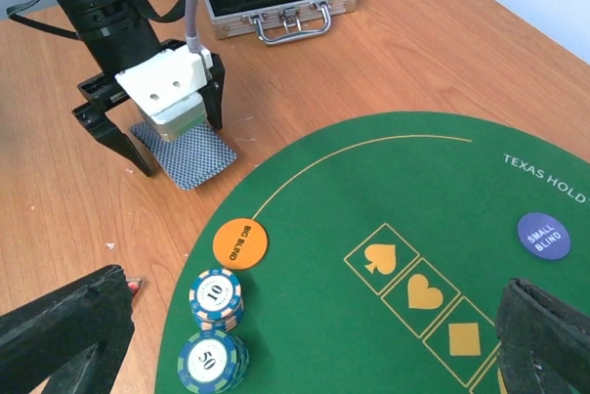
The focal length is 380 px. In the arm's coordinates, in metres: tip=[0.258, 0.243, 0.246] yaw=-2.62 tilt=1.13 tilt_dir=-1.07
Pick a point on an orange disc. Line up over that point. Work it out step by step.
Orange disc: at (239, 242)
Going straight down, the gripper lands at: (305, 390)
Offset right in the image ≈ -0.061 m
Offset up in the image ≈ 0.115 m
Image right, in the arm's axes = (cos(yaw), sin(yaw)) = (cos(-2.62), sin(-2.62)) = (-0.867, -0.498)
Image up, in the arm's axes = (-sin(yaw), cos(yaw)) = (0.498, -0.867)
Move = offset right × image right + offset up × image up = -0.061 × (-0.867, -0.498) + 0.115 × (0.498, -0.867) = (0.110, -0.069) m
Target = tip + move = (0.258, 0.243) + (0.110, -0.069) = (0.368, 0.174) m
Distance to move = √(0.110² + (-0.069)²) = 0.130 m
Lined up before the move (within 0.02 m)? 0.130 ≥ 0.02, so no
